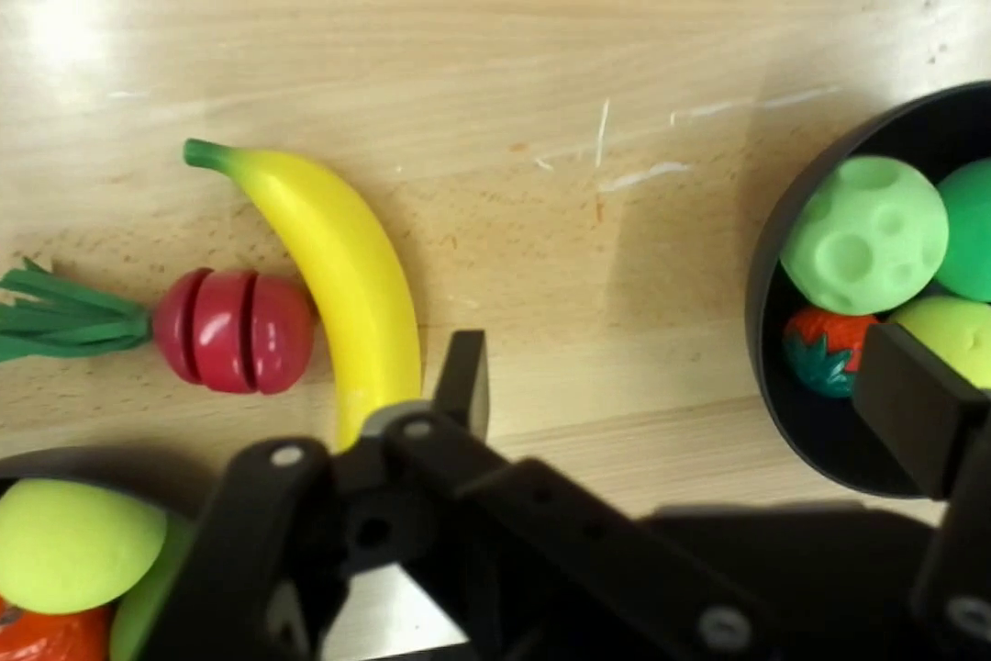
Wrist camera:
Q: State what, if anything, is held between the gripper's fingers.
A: The gripper's fingers are open and don't appear to be holding anything.
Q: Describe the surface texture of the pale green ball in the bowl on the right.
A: Dotted with round craters
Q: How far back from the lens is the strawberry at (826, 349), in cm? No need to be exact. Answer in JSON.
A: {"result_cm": 29}
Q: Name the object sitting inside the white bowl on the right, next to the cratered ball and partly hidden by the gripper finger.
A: The bowl on the right is black, not white, and the object below the cratered ball, partly hidden by the finger, looks like a red strawberry with green leaves.
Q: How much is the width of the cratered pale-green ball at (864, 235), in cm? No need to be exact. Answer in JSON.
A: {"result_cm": 6}
